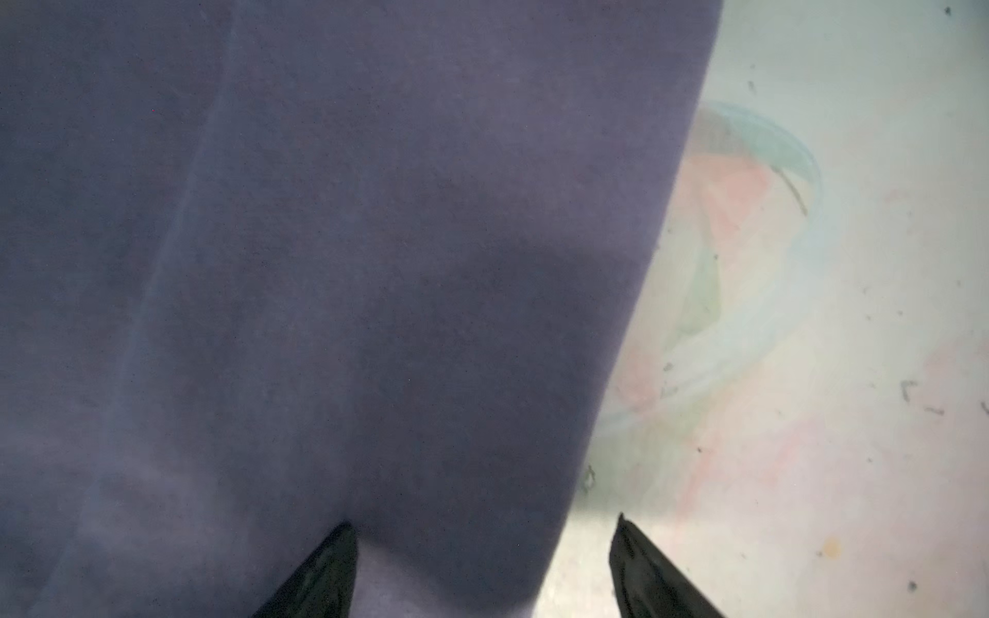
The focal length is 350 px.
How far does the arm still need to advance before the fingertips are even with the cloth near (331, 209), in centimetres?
3.5 cm.

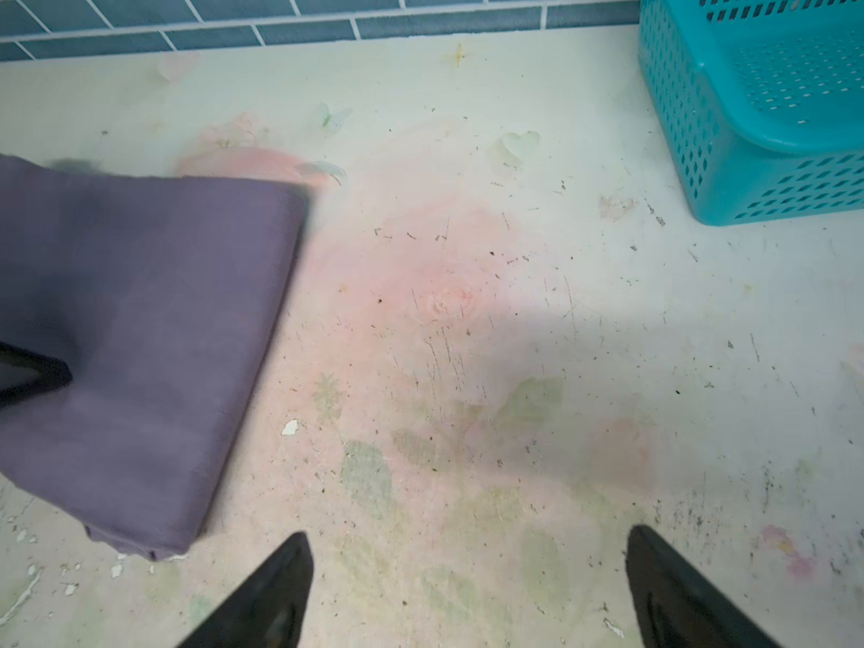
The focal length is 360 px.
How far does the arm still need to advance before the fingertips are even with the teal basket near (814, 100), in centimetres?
30.1 cm.

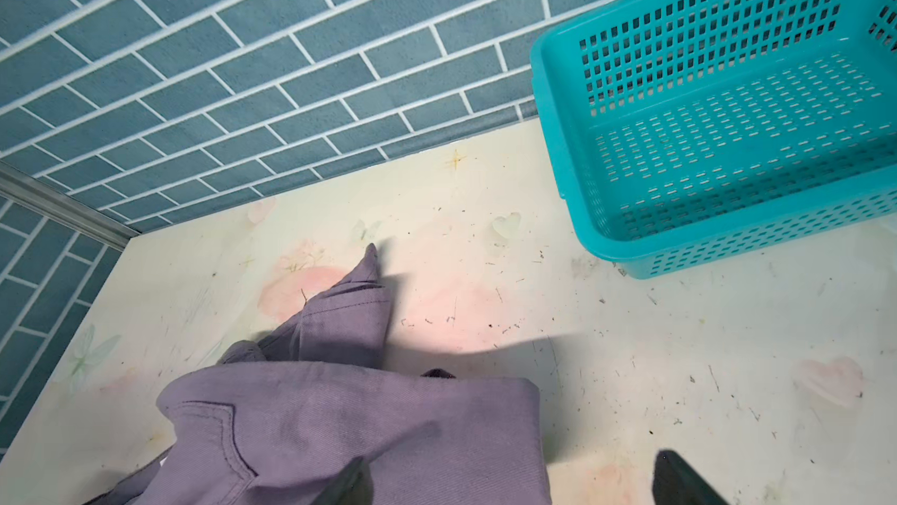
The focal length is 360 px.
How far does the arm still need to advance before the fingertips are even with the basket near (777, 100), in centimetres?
33.7 cm.

